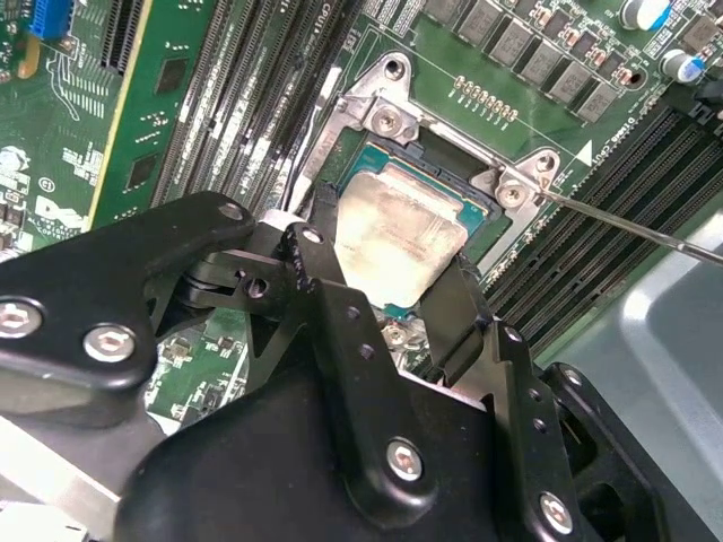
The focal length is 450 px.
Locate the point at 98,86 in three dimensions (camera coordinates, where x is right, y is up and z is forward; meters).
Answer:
(-0.076, 0.054, 0.130)

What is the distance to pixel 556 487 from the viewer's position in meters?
0.072

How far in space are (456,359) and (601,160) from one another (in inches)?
3.10

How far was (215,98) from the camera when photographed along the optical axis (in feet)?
0.425

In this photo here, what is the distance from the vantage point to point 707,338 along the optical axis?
141mm

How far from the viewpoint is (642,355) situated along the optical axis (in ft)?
0.513

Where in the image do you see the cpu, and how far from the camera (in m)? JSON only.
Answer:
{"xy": [399, 232], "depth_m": 0.143}

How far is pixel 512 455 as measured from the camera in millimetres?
75

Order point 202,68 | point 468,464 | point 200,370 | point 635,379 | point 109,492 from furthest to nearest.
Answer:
point 200,370
point 635,379
point 202,68
point 468,464
point 109,492

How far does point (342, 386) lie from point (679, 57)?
12.7 centimetres

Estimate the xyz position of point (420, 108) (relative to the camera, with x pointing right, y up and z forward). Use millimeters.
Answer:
(18, 47, 132)

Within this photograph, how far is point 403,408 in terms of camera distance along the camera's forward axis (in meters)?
0.071

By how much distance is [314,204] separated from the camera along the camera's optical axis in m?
0.134

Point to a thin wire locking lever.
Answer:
(633, 227)

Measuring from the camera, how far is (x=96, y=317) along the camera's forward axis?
6.3 centimetres

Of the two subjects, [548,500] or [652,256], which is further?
[652,256]

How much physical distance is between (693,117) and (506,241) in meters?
0.062

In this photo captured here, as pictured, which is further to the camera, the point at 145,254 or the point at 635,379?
the point at 635,379

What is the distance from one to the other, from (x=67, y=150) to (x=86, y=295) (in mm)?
102
